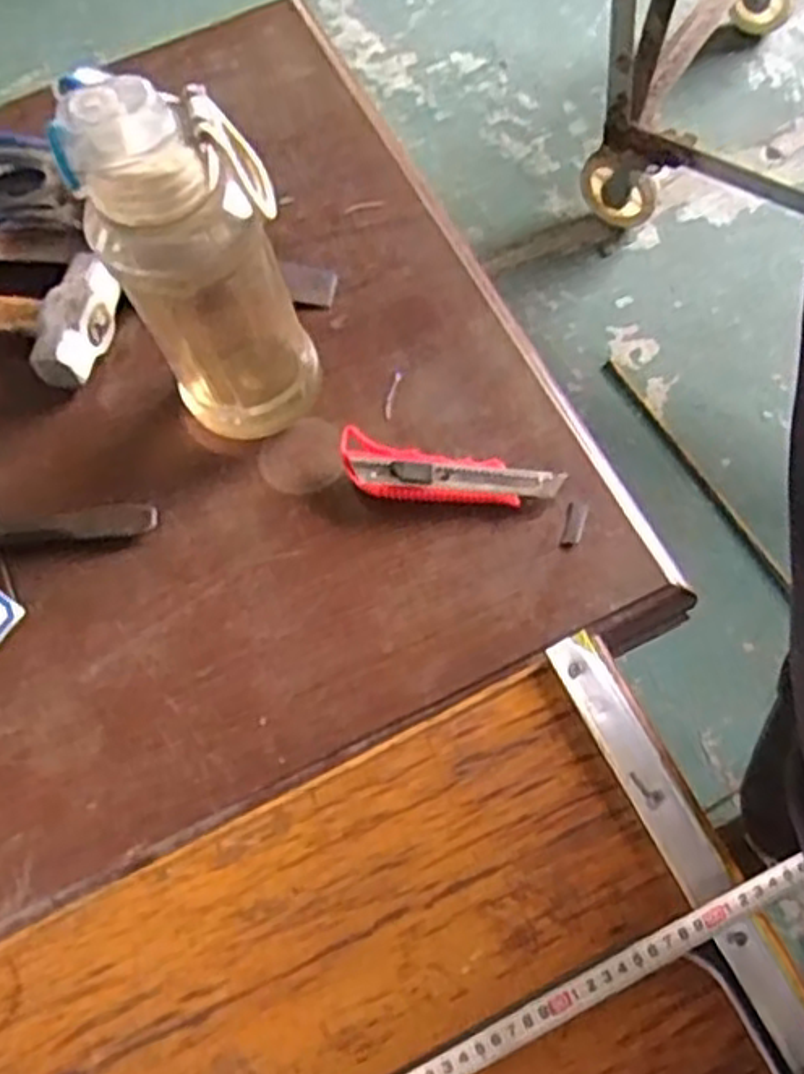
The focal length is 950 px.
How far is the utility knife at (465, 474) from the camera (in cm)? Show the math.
Opposite edges: (338, 446), (557, 496)
Real size parallel to the image plane ≈ 15.6 cm
Apparent size = √((557 - 338)² + (496 - 446)²) = 225 px
Depth = focal length · real size / apparent size = 950 · 15.6 / 225 = 65.9 cm
